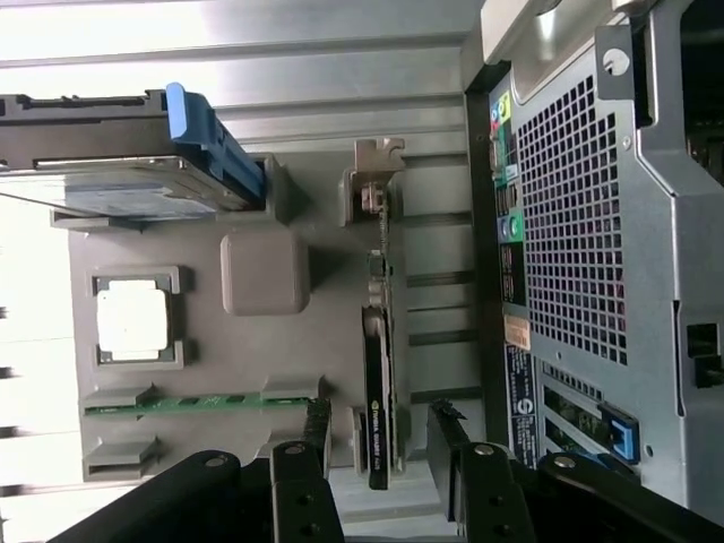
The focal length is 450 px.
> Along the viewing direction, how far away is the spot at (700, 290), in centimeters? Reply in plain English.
It's 13.4 cm away.
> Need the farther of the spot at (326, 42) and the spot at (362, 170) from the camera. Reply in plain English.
The spot at (326, 42) is more distant.
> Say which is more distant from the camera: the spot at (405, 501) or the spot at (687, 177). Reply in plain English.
That would be the spot at (405, 501).
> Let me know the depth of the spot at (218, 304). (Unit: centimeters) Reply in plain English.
Approximately 29.0 cm.
